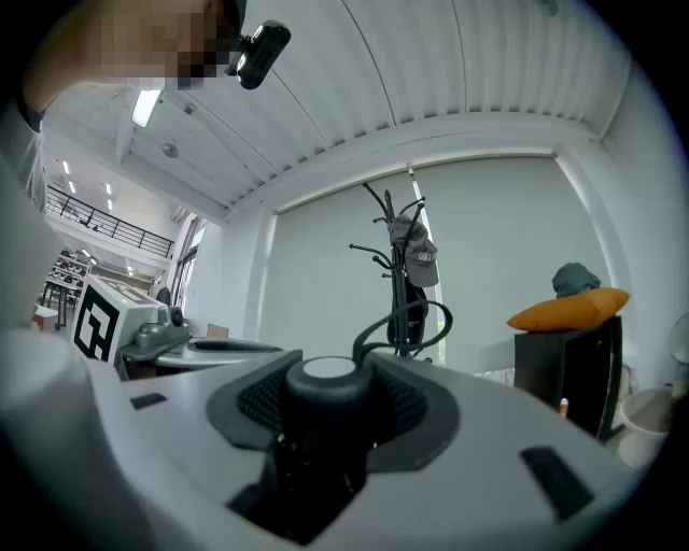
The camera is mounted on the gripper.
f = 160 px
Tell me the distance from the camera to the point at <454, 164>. 1.16 metres
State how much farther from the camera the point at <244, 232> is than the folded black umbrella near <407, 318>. 1.38 metres
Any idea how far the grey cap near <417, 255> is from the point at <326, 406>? 0.54 metres
